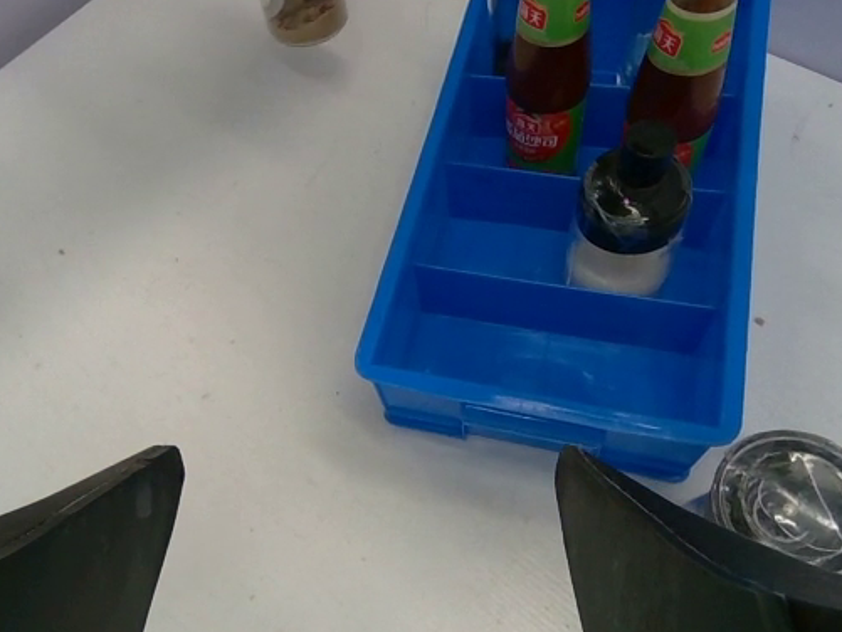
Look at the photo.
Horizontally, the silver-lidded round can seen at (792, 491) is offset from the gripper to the right.
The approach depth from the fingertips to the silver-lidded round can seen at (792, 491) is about 5.0 cm.
